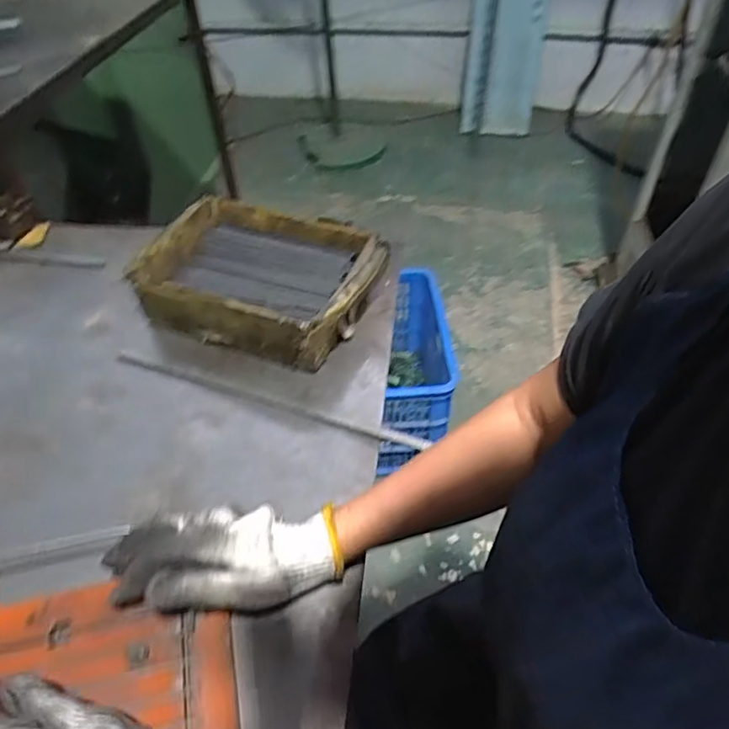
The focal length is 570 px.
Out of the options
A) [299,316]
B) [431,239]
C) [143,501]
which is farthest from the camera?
[431,239]

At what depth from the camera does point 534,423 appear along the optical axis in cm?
42.8

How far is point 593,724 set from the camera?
223 millimetres

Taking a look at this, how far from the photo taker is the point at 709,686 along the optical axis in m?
0.19

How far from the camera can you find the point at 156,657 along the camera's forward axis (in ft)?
1.35

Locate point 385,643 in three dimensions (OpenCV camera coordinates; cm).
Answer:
(2.0, 26.5, 54.0)

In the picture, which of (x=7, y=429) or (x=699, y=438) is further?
(x=7, y=429)

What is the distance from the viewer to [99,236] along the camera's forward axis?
79.4 cm

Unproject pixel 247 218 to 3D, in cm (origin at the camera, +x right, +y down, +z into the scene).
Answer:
(-14.5, -18.1, 70.4)

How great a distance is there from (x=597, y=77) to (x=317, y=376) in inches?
94.49

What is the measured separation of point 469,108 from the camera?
7.296 ft

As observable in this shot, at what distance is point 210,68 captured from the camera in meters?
2.06

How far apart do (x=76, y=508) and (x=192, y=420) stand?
0.424 ft

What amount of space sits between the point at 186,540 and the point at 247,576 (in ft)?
0.17

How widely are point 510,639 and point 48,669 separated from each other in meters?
0.33

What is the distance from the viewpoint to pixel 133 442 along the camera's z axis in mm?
560

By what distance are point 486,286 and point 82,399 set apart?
4.667ft

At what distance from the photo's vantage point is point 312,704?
408mm

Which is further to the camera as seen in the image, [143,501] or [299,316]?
[299,316]

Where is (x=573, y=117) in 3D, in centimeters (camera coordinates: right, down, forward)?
(87.7, -103.5, 238.4)

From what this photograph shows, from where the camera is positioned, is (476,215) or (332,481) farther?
(476,215)

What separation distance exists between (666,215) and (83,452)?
144.1cm

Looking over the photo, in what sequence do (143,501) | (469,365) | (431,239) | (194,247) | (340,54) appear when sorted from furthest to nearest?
(340,54) > (431,239) > (469,365) > (194,247) > (143,501)
